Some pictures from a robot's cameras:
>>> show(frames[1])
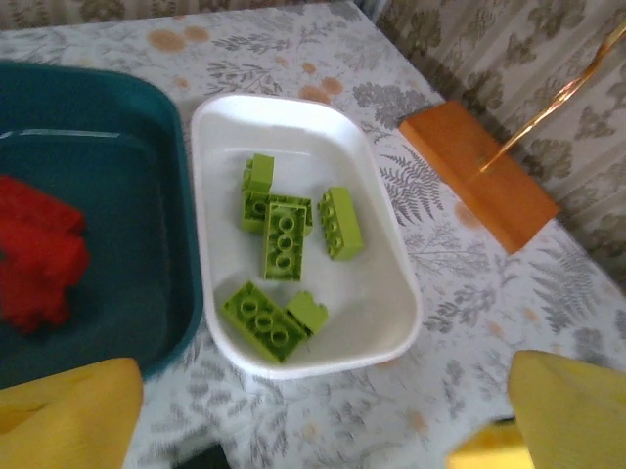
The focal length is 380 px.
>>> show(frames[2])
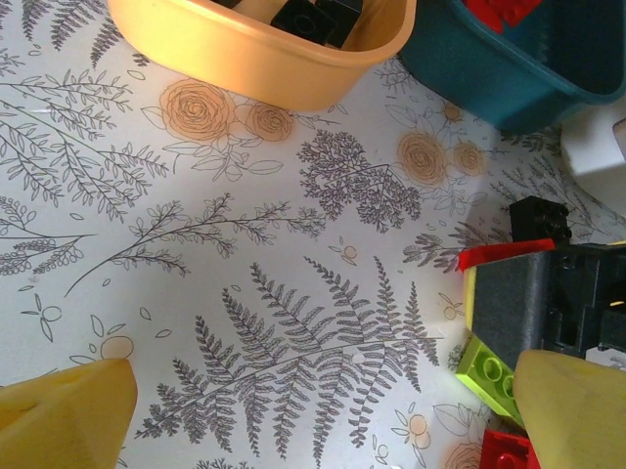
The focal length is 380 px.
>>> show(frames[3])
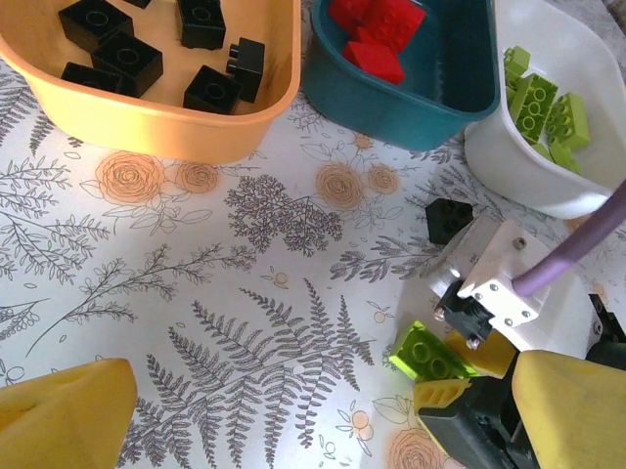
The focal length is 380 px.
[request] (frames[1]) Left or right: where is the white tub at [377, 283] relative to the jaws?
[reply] I'd say right.
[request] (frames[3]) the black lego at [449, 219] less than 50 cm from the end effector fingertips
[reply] yes
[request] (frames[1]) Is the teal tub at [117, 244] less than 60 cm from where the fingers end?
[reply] yes
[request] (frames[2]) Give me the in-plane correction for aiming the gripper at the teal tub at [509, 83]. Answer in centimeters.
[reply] Go 12.1 cm to the right and 5.4 cm up.
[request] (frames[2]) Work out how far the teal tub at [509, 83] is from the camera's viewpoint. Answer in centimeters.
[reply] Roughly 24.2 cm.
